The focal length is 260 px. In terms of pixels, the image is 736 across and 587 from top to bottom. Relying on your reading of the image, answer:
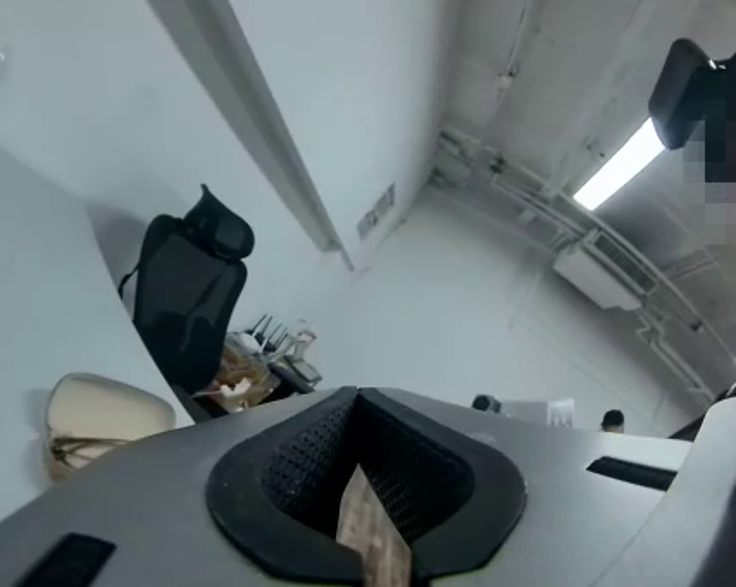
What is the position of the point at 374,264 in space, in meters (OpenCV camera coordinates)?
(0.082, -0.337, 2.993)

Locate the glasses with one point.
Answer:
[81,448]

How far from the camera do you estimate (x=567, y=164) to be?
6.077 feet

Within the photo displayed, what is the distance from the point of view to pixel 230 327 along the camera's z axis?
182.1 cm

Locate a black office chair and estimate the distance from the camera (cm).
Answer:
[187,279], 72.2 cm

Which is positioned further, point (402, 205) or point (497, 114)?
point (402, 205)

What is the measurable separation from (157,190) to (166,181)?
0.155 feet

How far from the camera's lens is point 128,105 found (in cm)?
47.9

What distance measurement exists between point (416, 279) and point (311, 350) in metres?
1.39

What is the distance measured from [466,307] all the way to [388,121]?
2033 mm

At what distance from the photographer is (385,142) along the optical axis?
5.283 ft

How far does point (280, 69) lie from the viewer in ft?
2.24

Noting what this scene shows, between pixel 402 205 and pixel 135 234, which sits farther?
pixel 402 205

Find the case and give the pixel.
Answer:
(104, 412)

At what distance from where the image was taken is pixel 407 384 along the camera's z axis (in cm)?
263.9

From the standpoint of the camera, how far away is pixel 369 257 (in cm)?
299.6

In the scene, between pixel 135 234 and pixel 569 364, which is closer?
pixel 135 234

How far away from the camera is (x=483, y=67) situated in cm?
141.3

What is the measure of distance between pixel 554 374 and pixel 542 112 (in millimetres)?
2568

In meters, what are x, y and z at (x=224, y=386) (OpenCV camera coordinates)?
(-0.952, 0.652, 1.593)
